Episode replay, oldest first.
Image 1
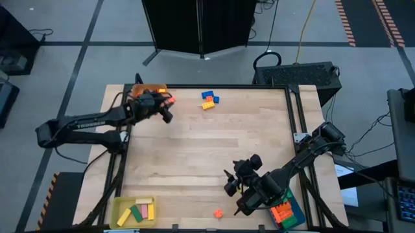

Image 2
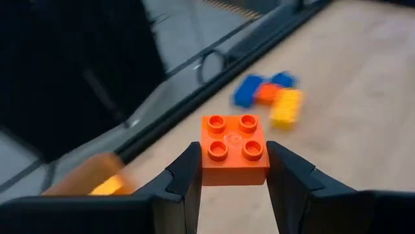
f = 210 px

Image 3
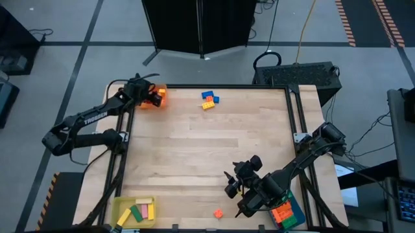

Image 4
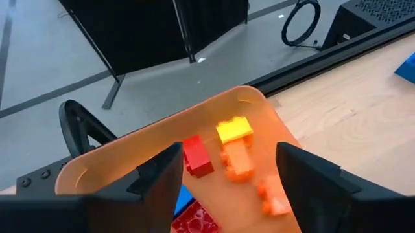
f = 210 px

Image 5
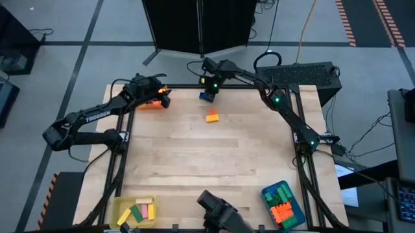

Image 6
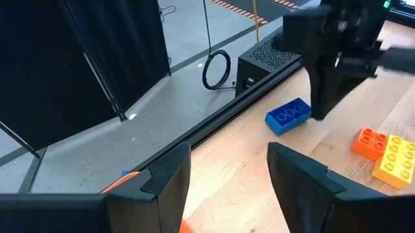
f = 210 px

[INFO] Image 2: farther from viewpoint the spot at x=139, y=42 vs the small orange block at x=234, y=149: The spot at x=139, y=42.
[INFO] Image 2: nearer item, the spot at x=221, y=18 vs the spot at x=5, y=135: The spot at x=5, y=135.
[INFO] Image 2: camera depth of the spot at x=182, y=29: 7 feet.
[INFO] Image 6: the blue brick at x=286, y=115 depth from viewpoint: 1 foot.
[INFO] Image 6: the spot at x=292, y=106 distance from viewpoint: 1 foot.
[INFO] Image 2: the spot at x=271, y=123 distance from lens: 1 foot.
